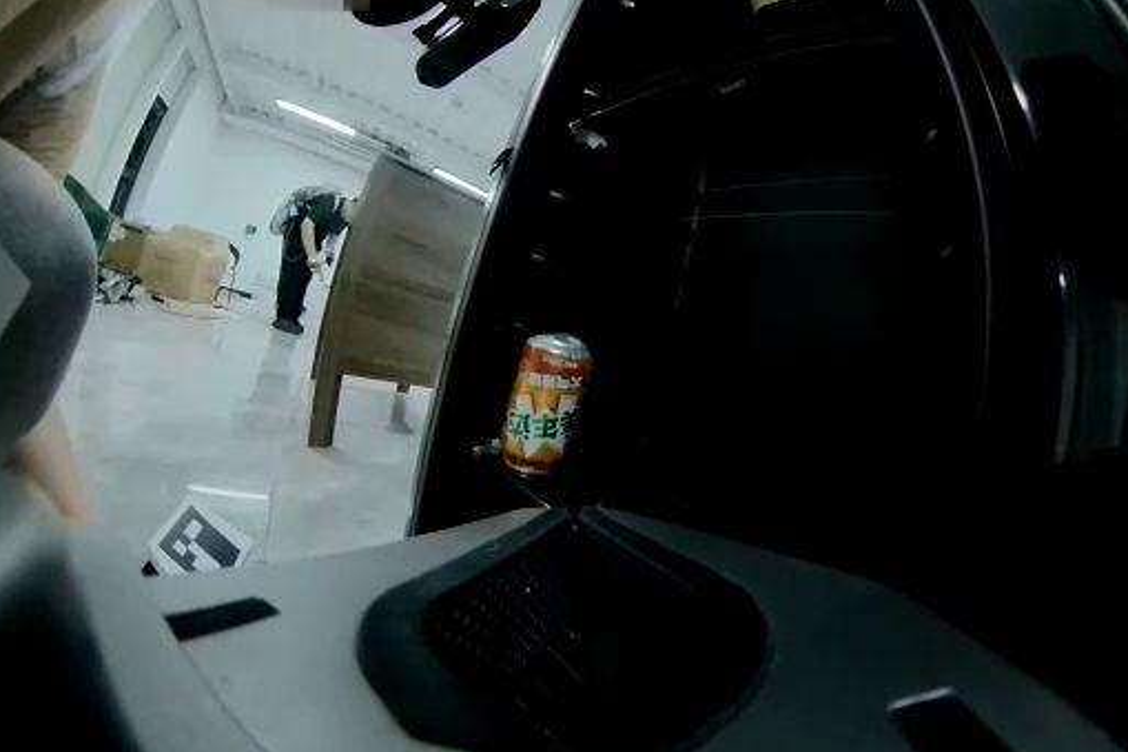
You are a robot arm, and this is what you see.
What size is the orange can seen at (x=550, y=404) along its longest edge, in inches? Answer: 4.8in
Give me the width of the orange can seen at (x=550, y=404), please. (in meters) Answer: 0.058m
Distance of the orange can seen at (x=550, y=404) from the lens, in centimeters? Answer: 26.3cm
